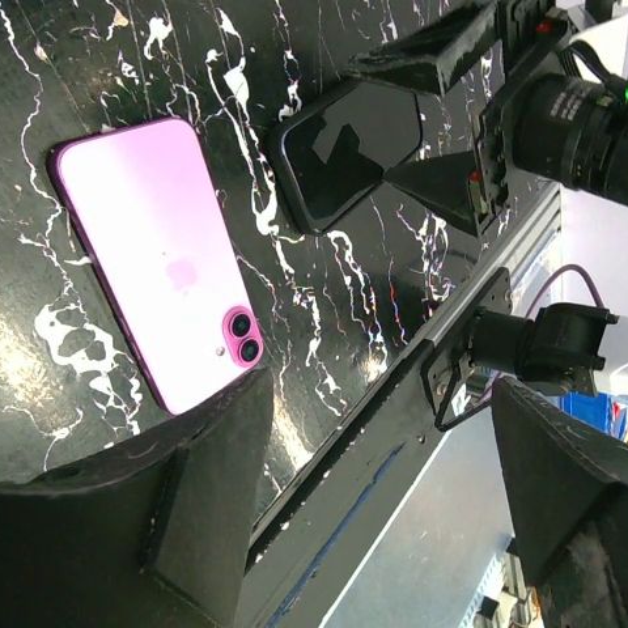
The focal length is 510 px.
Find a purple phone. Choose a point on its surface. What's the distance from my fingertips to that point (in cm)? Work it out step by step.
Where the fingertips would meet: pixel (385, 385), depth ~ 14.9 cm
Purple phone: pixel (135, 186), depth ~ 23.5 cm
Ahead = object depth - fingertip depth = 23.5 - 14.9 = 8.6 cm
Right of the fingertips ~ -11.7 cm
Down from the fingertips ~ -8.1 cm
Distance = sqrt(ahead**2 + right**2 + down**2) = sqrt(8.6**2 + (-11.7)**2 + (-8.1)**2) = 16.6 cm
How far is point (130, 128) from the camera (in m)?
0.230
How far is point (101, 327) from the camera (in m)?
0.241
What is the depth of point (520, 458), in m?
0.120
